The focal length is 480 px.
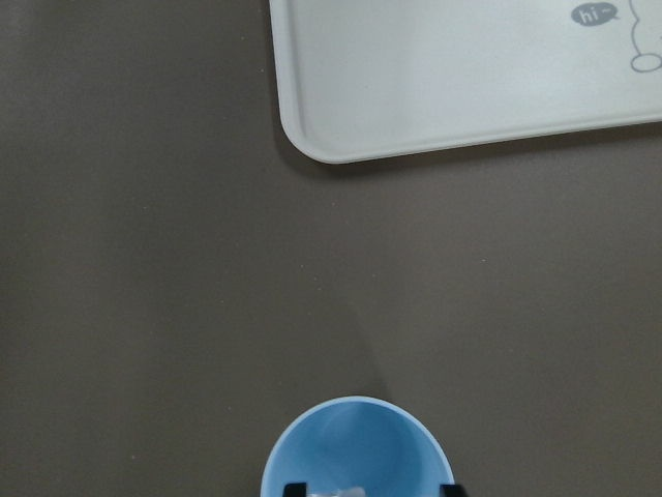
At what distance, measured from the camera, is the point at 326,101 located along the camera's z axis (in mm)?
304

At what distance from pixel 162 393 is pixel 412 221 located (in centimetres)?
17.9

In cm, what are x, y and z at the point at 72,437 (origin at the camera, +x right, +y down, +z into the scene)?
(-15.2, 11.2, 28.0)

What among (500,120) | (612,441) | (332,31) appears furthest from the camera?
(332,31)

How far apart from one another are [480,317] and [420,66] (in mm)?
160

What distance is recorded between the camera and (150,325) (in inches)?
11.34

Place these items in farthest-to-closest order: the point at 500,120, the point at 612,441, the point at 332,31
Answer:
1. the point at 332,31
2. the point at 500,120
3. the point at 612,441

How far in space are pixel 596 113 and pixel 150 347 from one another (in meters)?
0.303

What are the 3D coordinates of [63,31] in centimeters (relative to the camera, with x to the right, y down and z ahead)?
(-18.6, -14.9, 33.0)

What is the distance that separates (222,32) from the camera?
1.050ft

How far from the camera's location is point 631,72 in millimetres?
292

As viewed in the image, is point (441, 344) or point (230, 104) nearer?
point (441, 344)

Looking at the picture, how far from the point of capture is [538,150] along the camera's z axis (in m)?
0.289

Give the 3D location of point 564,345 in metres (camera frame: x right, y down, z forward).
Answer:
(0.130, 0.055, 0.268)

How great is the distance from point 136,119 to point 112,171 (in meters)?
0.038

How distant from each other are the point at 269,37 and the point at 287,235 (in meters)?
0.135

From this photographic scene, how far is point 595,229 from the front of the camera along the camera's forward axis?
278mm

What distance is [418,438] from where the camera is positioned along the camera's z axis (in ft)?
0.698

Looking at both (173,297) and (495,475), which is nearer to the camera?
(495,475)

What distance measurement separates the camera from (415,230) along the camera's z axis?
0.286m

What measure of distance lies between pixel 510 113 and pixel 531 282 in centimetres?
10.4

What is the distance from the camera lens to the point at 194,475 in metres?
0.271
